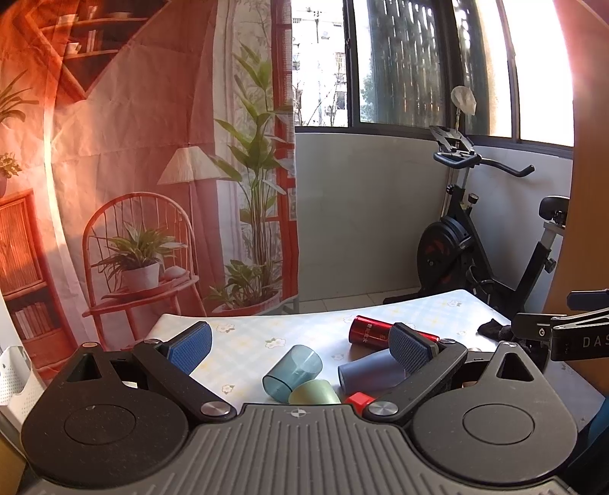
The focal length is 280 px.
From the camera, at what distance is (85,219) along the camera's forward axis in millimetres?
682

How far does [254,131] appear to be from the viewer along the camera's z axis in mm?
1028

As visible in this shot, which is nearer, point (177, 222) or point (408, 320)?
point (408, 320)

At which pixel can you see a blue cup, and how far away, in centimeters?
(369, 373), 41.0 centimeters

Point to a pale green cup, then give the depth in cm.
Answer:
(313, 393), 34.1 cm

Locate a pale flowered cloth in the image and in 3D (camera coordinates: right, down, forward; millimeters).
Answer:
(266, 335), at (-75, 179, 606)

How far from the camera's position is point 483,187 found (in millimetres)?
1408

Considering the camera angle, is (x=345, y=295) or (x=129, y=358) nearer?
(x=129, y=358)

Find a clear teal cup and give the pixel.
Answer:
(292, 372)

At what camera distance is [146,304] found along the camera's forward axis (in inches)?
35.28

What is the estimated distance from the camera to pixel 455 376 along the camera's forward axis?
0.268ft

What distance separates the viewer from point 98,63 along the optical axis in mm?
536

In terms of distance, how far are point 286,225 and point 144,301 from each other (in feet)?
2.265

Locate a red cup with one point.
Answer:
[357,399]

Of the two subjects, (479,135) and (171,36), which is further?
(479,135)

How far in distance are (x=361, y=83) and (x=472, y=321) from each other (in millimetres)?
1532

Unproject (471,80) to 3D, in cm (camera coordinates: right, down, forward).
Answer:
(118.1, -119.6, 140.5)

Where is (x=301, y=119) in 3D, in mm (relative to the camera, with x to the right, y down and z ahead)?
(9, -799, 1537)

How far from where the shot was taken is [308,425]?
5.4cm

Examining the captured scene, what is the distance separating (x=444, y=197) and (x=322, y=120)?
0.948 m

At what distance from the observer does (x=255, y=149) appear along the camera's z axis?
41.65 inches

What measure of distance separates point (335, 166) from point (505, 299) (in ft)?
3.674
